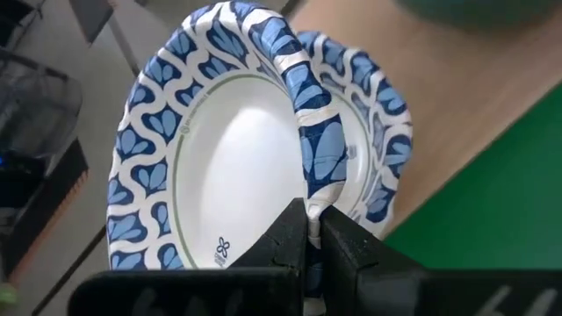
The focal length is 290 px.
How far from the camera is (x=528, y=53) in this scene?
0.172 m

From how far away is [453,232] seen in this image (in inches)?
11.72

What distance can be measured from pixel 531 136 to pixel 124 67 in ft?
8.741

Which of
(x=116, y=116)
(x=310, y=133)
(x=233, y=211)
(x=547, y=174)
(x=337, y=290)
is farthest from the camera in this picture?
(x=116, y=116)

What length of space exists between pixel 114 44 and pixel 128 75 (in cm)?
45.9

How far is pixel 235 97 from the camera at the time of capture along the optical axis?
172mm

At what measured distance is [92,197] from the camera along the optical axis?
84.78 inches

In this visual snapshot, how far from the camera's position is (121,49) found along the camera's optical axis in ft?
7.831

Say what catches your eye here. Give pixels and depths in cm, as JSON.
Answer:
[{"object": "patterned bowl", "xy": [223, 150], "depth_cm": 17.8}]

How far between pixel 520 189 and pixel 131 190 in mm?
344

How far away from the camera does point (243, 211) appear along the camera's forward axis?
0.532 ft

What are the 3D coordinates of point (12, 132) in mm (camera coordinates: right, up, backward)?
(-2392, 247, -2490)

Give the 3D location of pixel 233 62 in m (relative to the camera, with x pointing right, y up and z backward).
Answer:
(-0.028, 0.055, -0.159)

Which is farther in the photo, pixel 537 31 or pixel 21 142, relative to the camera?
pixel 21 142

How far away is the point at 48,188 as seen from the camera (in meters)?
2.509

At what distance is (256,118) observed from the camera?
0.537 ft

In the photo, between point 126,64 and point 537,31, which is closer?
point 537,31

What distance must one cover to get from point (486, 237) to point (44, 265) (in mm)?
3046
